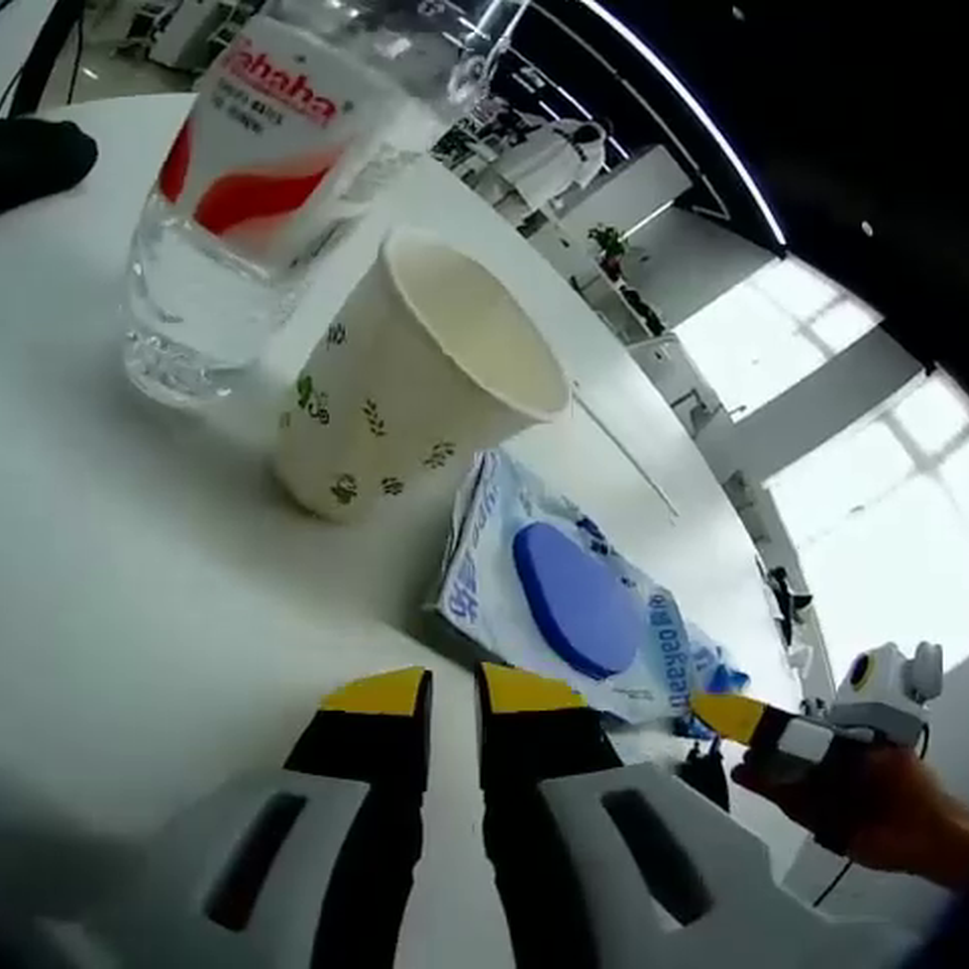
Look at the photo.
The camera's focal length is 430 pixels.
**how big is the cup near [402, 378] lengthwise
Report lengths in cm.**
around 9.6cm

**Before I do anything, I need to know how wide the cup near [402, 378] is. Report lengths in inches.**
That'd be about 2.0in.

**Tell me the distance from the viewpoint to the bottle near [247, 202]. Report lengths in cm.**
Around 6.6cm.

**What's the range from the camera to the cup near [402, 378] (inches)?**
Maybe 3.5in.

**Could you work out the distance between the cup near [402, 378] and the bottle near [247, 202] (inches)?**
They're about 2.1in apart.

